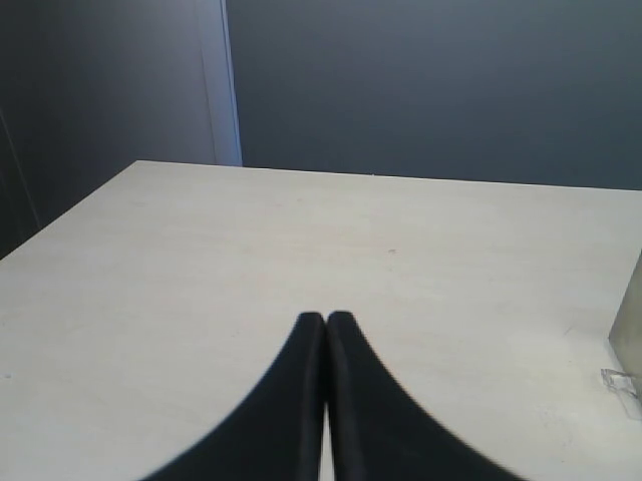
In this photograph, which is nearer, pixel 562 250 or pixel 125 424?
pixel 125 424

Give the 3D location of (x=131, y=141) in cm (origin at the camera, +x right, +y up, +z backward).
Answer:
(-42.8, 17.5, -113.6)

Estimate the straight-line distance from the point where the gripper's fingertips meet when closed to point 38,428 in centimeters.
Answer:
31.5

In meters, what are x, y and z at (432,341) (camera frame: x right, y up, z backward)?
(0.095, -0.103, -0.413)

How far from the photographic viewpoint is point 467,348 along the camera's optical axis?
40.6 cm

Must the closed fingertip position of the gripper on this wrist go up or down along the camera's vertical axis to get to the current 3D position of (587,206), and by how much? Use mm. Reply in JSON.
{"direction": "up", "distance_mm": 46}

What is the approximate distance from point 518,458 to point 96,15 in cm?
106.6

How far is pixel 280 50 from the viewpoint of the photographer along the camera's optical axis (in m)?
0.95

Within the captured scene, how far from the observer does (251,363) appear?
1.285 feet

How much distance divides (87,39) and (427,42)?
0.70 m

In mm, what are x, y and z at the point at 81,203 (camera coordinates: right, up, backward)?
(-311, 19, -652)

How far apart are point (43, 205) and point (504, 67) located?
3.825 feet

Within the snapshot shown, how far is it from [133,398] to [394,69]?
756 mm

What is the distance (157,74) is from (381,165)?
0.50 meters

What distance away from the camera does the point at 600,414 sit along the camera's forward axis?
0.35 metres

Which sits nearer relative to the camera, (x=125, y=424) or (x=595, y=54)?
(x=125, y=424)

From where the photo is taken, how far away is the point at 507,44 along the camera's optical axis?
879 millimetres

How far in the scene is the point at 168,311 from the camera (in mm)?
451

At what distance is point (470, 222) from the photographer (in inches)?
23.25

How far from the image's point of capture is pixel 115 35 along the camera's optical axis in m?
1.02

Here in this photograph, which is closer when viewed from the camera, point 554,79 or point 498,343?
point 498,343

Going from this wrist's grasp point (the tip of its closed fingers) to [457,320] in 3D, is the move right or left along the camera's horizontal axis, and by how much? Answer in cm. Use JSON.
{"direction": "right", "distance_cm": 12.0}

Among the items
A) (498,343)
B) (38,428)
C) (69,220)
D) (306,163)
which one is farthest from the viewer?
(306,163)

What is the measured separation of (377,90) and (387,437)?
0.94 m

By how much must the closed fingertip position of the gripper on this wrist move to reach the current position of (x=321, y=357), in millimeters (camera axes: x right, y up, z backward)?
(-1, 5, 25)

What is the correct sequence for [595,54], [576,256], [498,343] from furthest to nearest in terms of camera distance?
[595,54]
[576,256]
[498,343]

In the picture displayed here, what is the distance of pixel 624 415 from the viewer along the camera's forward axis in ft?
1.13
